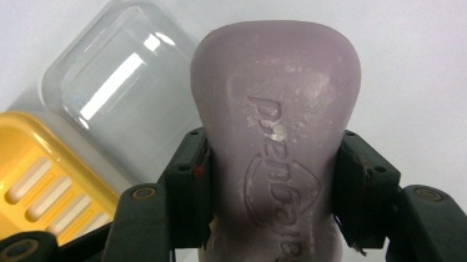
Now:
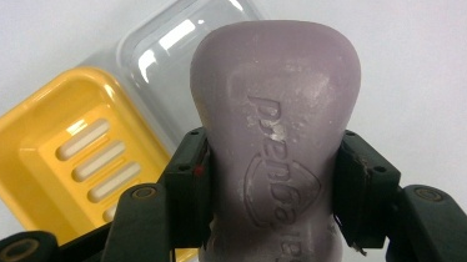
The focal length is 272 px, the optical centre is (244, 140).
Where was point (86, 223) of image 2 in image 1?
hidden
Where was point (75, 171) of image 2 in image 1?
[29, 211]
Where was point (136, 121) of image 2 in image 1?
[67, 160]
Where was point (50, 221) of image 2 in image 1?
out of view
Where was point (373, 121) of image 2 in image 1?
hidden
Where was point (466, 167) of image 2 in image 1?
[421, 146]
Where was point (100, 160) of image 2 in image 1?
[50, 197]
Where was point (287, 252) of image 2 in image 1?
moved
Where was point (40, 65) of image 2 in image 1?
out of view
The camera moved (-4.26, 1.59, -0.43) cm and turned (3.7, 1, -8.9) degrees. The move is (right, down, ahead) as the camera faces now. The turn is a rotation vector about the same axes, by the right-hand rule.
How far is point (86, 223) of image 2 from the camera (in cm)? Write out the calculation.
Match in image 1: hidden, so can't triangulate
Depth ≈ 18.4 cm
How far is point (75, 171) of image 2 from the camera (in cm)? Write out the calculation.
Match in image 1: (29, 211)
Lens distortion: small
Corrected for the turn = (29, 211) rotated by (-3.7, -1, 8.9) degrees = (8, 195)
Shift in x = 8 - 75 = -67 px
Pixels from centre = 8 - 244 = -236 px
Depth = (focal length * move right - pixels from centre * move ahead) / shift = (272 * (-4.26) - (-236) * (-0.43)) / (-67) = (-1158.72 - 101.48) / (-67) = -1260.2 / (-67) = 18.8 cm
